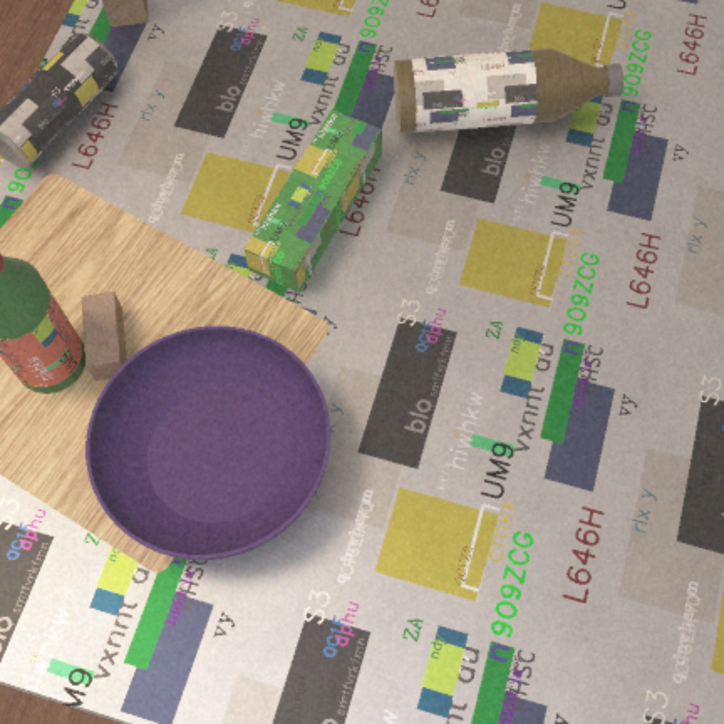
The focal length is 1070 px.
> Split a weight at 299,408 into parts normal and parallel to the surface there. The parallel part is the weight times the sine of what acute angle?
roughly 40 deg
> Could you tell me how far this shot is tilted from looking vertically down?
roughly 23 deg
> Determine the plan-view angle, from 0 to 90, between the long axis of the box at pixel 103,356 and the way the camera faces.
roughly 7 deg
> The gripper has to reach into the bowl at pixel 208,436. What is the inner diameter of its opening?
roughly 7.3 in
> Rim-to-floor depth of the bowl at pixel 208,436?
roughly 1.7 in
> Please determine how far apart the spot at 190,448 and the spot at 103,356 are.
roughly 4.1 in
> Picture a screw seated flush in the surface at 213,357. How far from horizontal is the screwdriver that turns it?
roughly 47 deg
